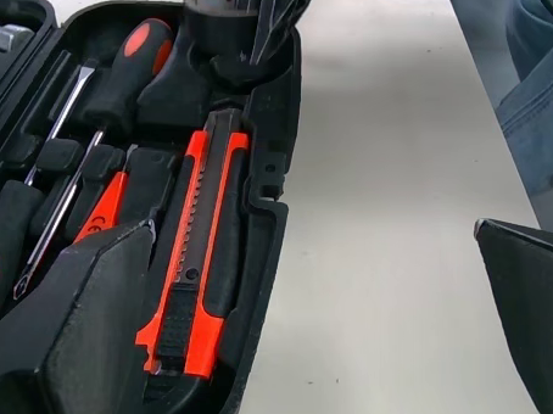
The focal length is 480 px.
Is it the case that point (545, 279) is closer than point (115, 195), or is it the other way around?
point (545, 279)

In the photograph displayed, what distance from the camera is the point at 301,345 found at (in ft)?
0.623

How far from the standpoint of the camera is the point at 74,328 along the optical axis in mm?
65

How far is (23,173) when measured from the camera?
22.0 centimetres

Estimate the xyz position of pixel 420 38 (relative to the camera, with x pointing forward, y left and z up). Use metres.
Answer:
(0.311, -0.093, 0.109)

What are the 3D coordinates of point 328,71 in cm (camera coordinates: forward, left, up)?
(28.7, -3.1, 8.1)

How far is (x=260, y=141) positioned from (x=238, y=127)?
0.016 metres

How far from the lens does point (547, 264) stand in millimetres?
77

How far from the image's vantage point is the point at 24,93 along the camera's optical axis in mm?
238

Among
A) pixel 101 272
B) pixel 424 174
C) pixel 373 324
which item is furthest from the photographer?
pixel 424 174

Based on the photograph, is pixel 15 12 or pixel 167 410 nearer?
pixel 167 410

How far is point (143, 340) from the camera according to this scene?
172mm

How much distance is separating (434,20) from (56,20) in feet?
0.810

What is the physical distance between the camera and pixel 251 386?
181 millimetres

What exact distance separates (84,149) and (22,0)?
0.411 feet

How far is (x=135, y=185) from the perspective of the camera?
21.4 cm

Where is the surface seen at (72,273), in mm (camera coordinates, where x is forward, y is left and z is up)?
(72, 31, -10)

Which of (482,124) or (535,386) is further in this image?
(482,124)

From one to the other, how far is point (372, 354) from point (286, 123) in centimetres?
11.2

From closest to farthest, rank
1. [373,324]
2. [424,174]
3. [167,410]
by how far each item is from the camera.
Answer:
[167,410]
[373,324]
[424,174]

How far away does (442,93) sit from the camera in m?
0.280

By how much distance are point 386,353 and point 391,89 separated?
0.158 metres
